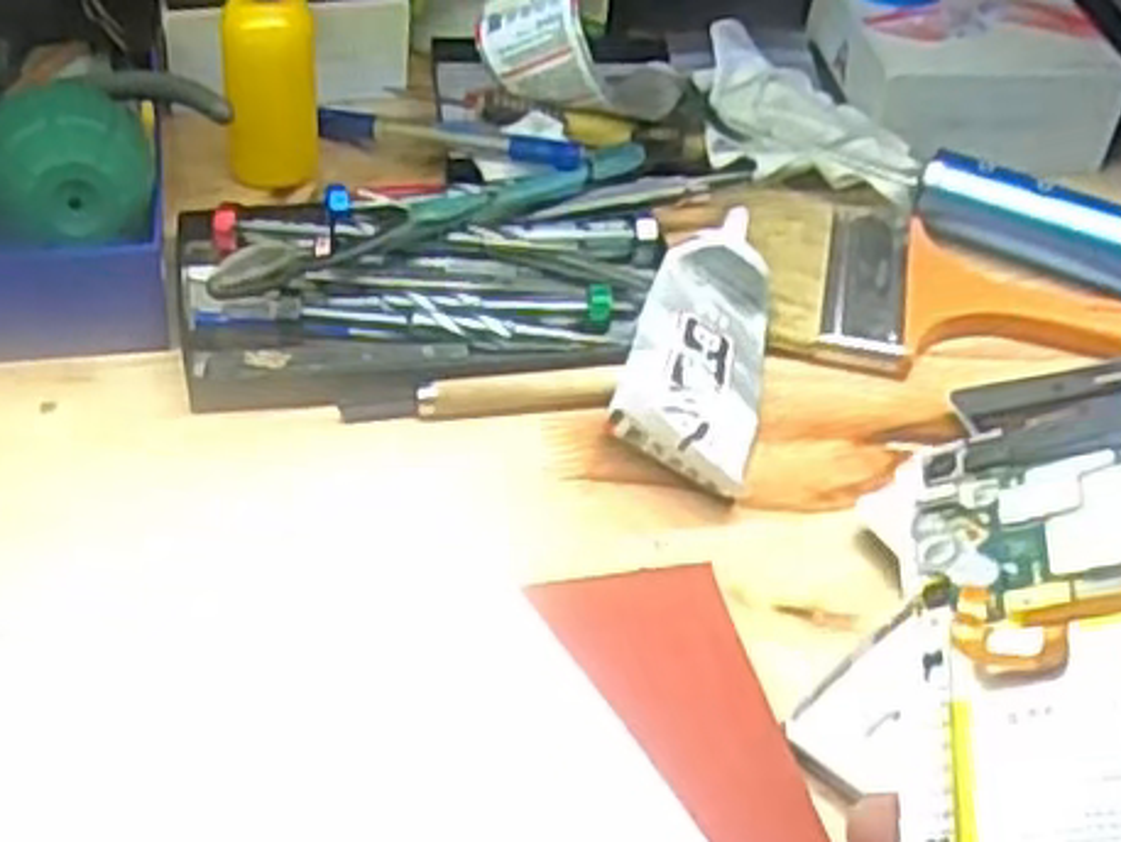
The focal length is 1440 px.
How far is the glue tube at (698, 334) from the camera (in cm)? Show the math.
Edge pixels: (745, 208), (672, 472)
True size ≈ 9.1 cm
Size in the image = √((745 − 672)² + (472 − 208)²) = 274 px
Distance from the camera = focal length × true size / size in the image = 1440 × 9.1 / 274 = 47.8 cm
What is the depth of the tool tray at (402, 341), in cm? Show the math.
Edge pixels: (175, 298), (649, 280)
True size ≈ 16.3 cm
Size in the image = √((649 − 175)² + (298 − 280)²) = 474 px
Distance from the camera = focal length × true size / size in the image = 1440 × 16.3 / 474 = 49.5 cm
